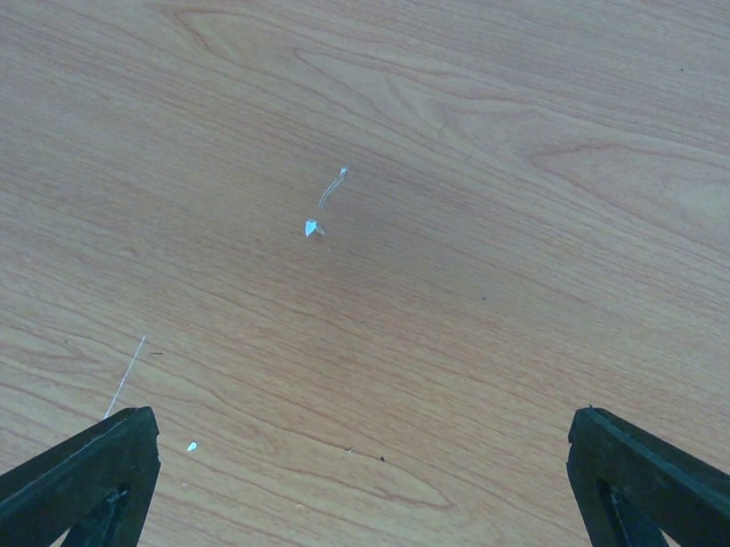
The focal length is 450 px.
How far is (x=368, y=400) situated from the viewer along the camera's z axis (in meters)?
0.19

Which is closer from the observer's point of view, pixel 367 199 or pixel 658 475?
pixel 658 475

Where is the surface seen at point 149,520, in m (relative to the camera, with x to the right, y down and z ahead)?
(-0.085, 0.098, 0.177)

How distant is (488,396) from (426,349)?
3.4 centimetres

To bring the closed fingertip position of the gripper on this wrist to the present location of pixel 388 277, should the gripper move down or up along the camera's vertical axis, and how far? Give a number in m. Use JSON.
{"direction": "up", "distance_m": 0.034}

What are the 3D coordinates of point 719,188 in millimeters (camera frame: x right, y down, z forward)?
(184, -45, 226)

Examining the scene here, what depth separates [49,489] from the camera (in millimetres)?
63

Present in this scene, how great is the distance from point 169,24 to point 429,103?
14.9cm

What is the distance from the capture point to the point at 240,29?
243 millimetres

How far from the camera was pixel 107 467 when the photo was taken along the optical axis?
7.7cm

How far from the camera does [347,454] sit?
18.7 cm

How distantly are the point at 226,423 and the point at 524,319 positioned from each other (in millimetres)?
140

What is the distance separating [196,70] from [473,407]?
0.22 metres

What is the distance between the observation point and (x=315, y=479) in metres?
0.18

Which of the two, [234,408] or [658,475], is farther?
[234,408]

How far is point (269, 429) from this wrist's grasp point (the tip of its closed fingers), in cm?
10.5

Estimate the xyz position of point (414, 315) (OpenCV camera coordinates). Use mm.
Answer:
(25, 18, 204)

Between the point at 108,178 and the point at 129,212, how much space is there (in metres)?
0.02

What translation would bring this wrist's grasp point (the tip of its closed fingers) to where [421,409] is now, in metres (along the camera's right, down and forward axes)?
(0.026, 0.023, 0.097)

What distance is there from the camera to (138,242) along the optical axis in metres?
0.21

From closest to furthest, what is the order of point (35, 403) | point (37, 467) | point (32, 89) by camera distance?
1. point (37, 467)
2. point (35, 403)
3. point (32, 89)

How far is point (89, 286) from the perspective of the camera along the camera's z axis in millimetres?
202

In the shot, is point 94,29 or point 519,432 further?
point 94,29

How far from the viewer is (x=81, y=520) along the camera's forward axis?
3.11 inches

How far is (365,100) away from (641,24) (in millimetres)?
168

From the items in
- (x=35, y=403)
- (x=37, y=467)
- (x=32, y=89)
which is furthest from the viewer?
(x=32, y=89)

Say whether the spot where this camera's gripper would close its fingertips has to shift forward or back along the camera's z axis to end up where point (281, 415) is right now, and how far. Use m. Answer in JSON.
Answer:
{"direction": "forward", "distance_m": 0.095}
